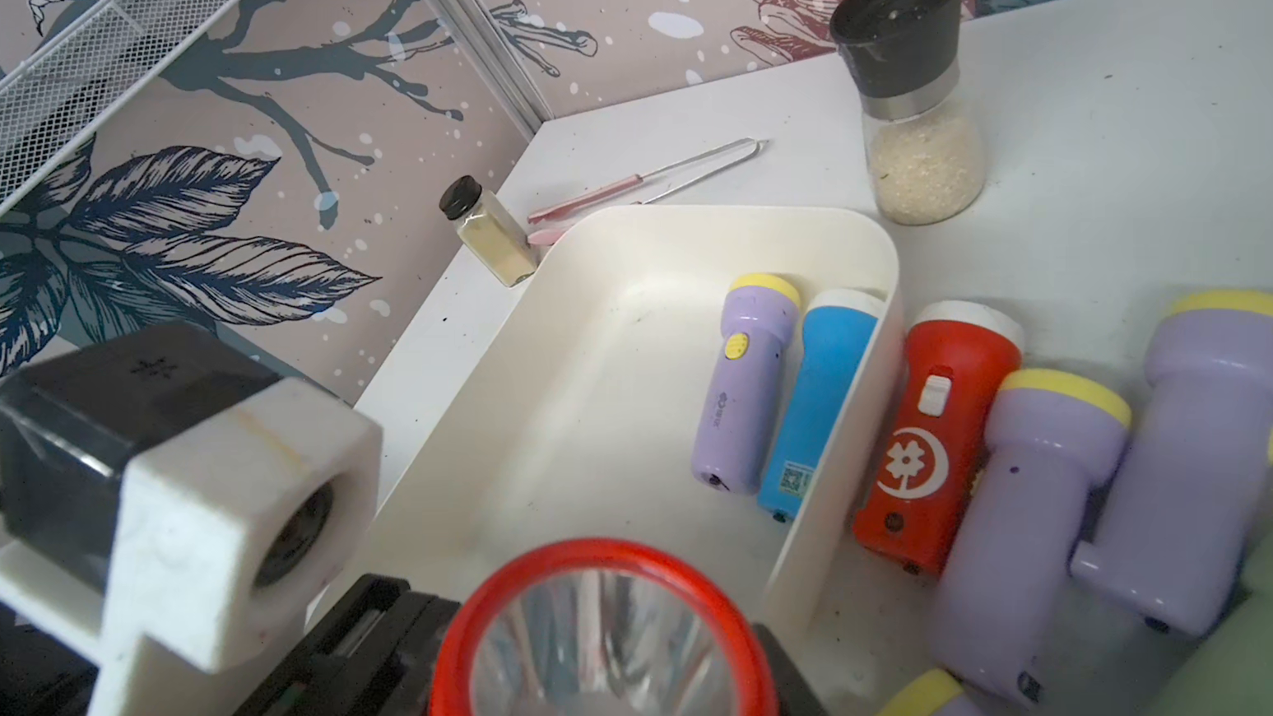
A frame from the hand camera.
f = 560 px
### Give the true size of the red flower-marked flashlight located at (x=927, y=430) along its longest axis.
It's about 11.6 cm long.

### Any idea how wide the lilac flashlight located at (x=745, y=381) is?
About 3.7 cm, judging by the image.

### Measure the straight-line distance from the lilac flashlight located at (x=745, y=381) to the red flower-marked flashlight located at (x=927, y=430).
They're about 9.1 cm apart.

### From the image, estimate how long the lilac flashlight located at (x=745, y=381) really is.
12.0 cm, roughly.

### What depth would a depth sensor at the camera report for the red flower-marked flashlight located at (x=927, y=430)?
It's roughly 25.2 cm from the lens.

